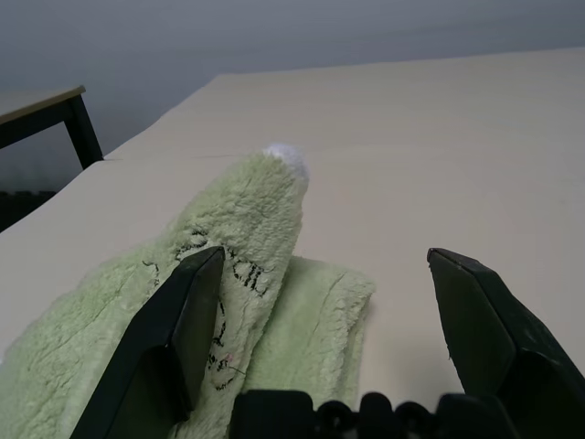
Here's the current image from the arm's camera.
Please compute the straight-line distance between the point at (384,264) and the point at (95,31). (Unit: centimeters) ~121.2 cm
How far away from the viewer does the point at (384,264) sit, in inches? ~10.1 in
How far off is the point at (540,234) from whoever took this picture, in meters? ~0.273 m
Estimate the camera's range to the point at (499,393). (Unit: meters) ~0.079 m
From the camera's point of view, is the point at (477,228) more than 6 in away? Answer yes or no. yes
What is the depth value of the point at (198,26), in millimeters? ~1005 mm
